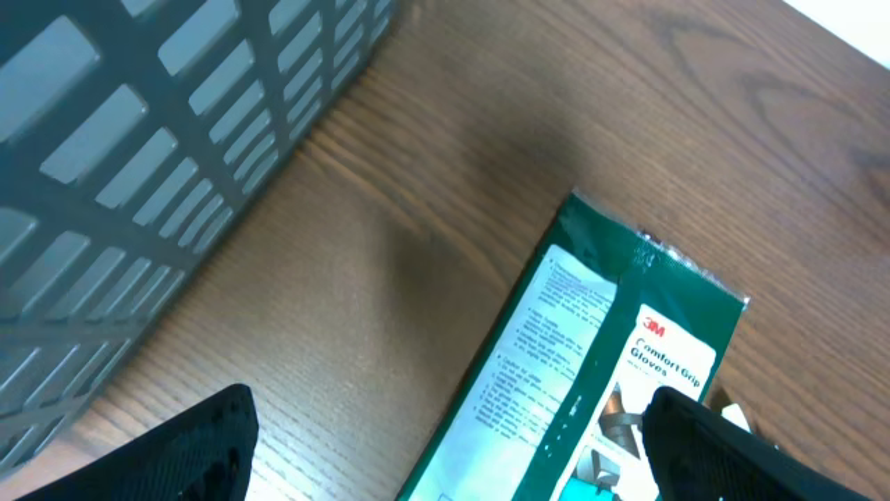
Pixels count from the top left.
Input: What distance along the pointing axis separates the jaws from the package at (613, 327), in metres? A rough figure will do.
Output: 0.16 metres.
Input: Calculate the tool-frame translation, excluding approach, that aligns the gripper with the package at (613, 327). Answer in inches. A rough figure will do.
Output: 4 inches right; 4 inches down.
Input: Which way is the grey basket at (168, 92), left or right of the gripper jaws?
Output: Left.
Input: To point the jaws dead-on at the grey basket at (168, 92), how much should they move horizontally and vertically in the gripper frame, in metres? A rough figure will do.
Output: 0.07 metres left; 0.06 metres up.
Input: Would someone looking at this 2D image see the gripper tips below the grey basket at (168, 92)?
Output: Yes.
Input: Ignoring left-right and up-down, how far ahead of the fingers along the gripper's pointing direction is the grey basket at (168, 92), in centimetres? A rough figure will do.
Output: 5 centimetres.
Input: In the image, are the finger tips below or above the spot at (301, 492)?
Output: Above.
